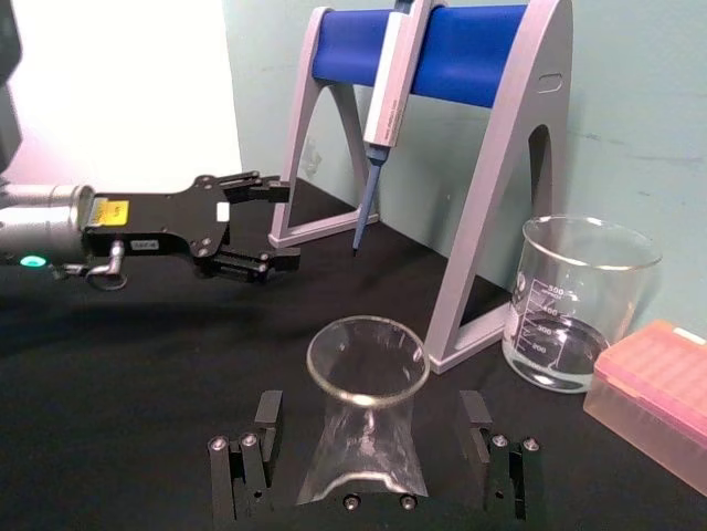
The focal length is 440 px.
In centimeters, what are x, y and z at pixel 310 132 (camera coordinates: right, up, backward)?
(-6.9, 23.1, -75.2)

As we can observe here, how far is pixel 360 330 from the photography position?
0.180 m

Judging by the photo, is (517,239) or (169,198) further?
(517,239)

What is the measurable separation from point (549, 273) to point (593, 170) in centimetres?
12.4

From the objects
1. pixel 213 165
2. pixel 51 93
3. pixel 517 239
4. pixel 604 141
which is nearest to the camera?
pixel 604 141

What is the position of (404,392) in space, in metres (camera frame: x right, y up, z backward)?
(0.019, -0.044, -0.150)

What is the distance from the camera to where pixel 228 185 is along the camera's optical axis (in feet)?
1.166

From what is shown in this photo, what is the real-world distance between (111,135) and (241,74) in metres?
0.302

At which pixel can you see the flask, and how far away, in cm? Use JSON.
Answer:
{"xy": [366, 382], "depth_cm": 19.2}

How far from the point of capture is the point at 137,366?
36.4 cm

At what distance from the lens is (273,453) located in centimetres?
14.2

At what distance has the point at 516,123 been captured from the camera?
0.292m

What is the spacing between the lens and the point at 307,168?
79.5cm

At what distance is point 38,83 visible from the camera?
804mm

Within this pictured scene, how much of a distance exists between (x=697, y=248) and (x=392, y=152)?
0.362m

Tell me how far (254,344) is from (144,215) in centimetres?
14.7

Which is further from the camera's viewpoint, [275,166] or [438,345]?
[275,166]

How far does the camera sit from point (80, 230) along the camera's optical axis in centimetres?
29.3
